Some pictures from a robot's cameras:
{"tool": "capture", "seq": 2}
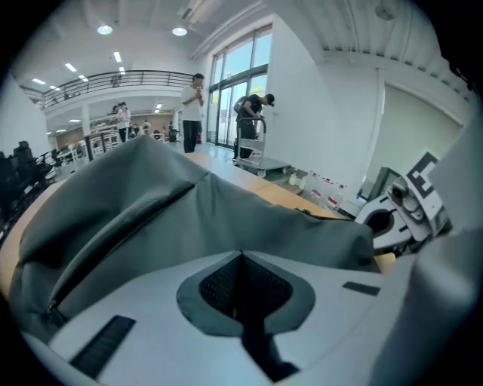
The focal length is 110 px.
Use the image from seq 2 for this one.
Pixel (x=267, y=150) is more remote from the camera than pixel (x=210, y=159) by 6.8 feet.
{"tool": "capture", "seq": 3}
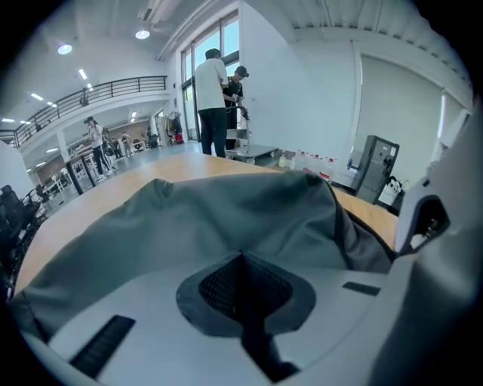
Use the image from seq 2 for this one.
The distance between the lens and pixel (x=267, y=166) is 5.6 feet.
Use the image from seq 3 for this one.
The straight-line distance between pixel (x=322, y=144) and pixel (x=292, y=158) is 2.0 feet.
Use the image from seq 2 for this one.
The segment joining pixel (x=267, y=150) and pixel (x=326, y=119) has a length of 4.8 feet.
